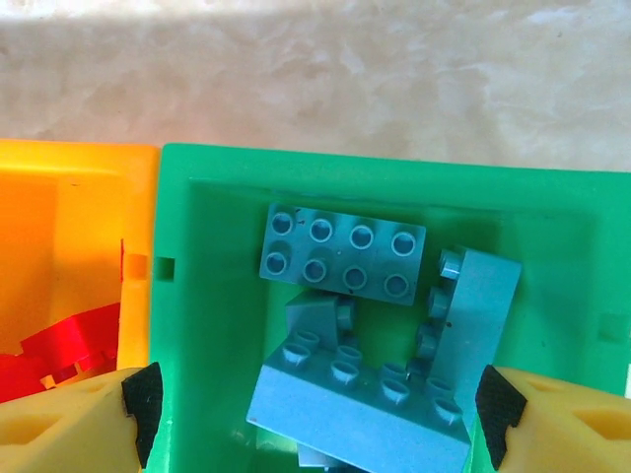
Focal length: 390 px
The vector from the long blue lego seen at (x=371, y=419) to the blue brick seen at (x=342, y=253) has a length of 63 millimeters.
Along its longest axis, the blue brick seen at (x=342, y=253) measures 62 millimeters.
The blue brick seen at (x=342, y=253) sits 153 millimeters from the camera.
